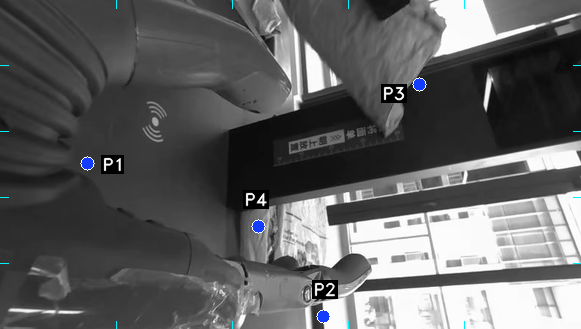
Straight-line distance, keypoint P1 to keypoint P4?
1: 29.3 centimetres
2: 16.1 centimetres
1
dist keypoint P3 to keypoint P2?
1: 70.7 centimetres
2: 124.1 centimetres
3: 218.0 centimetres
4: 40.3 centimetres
3
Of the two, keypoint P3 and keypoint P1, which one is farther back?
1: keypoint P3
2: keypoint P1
1
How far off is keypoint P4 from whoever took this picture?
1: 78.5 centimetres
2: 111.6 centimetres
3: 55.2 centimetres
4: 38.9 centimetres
3
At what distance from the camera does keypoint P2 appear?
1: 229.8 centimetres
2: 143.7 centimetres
1
